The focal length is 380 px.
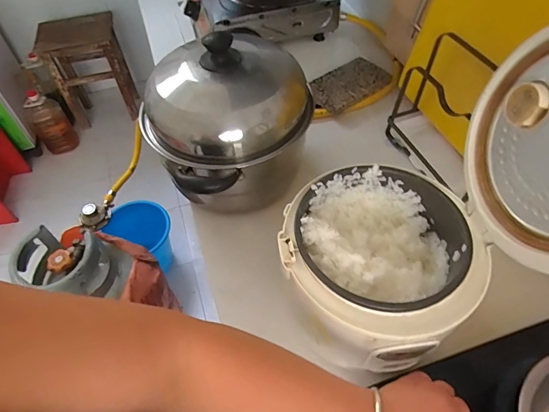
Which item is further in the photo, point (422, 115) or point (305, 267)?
point (422, 115)

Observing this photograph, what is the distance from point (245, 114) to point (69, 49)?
1.590m

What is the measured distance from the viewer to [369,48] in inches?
42.97

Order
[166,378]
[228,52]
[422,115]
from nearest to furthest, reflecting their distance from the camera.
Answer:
[166,378] → [228,52] → [422,115]

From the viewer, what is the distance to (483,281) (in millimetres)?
445

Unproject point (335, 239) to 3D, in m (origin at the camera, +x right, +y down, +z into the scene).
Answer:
(0.075, 0.041, 0.477)

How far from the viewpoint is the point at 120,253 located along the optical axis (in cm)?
102.8

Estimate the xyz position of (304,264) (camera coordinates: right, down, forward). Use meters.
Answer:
(0.035, 0.070, 0.463)

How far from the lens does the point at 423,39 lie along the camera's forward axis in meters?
0.756

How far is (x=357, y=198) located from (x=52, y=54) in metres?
1.759

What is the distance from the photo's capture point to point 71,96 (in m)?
1.907

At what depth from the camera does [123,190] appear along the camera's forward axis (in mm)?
1599

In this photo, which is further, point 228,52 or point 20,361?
point 228,52

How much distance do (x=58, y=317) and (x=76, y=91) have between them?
6.439 ft

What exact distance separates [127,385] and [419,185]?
1.420ft

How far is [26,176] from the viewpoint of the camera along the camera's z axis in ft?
5.978

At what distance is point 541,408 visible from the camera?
462 millimetres

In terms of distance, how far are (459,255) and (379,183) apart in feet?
0.465

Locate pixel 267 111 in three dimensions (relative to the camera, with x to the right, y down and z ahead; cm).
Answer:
(-1.1, -14.0, 56.9)

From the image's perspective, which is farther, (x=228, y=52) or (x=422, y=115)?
(x=422, y=115)

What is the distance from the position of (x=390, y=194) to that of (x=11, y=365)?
0.480 metres

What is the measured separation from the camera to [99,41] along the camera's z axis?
5.612 ft

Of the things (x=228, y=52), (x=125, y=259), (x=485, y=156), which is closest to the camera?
(x=485, y=156)
